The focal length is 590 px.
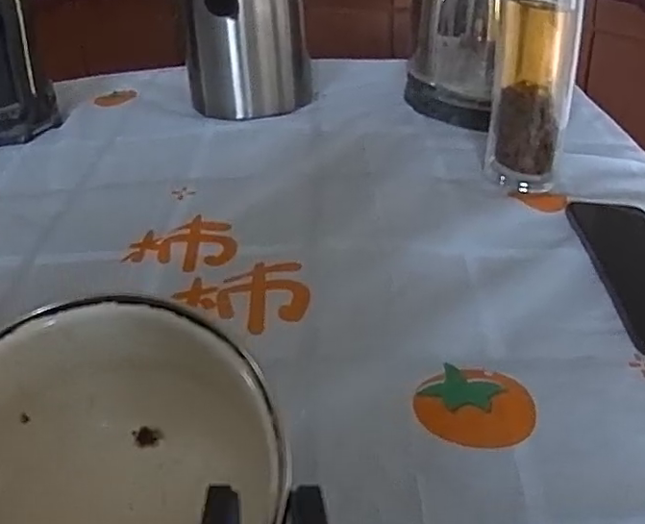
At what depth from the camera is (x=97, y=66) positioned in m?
2.21

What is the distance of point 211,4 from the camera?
49.4 centimetres

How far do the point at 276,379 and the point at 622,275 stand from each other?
0.25 metres

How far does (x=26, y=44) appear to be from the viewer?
1.772 ft

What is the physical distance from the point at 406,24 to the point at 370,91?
168.9cm

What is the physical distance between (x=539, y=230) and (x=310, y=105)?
11.83 inches

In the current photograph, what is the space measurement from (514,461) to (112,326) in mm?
196

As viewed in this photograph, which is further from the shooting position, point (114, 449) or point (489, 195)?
point (489, 195)

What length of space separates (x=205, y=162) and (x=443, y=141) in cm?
22.0

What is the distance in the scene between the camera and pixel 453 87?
1.874 feet

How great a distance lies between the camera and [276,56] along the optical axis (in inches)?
22.34

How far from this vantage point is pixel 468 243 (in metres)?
0.40

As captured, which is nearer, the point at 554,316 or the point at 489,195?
the point at 554,316

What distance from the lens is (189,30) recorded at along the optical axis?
0.57 meters

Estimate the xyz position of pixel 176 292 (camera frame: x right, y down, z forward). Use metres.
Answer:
(-0.091, 0.018, 0.362)

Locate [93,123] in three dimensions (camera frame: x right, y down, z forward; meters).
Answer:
(-0.251, -0.163, 0.616)

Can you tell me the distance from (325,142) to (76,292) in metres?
0.27

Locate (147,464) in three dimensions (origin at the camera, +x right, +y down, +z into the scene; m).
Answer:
(-0.046, 0.054, 0.145)

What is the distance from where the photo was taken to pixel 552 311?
0.35 meters

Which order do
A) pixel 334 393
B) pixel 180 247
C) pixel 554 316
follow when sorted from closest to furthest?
pixel 334 393 → pixel 554 316 → pixel 180 247

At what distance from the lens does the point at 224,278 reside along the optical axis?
37.2 cm

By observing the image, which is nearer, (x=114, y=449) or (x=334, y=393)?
(x=114, y=449)

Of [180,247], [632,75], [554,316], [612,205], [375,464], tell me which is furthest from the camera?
[632,75]
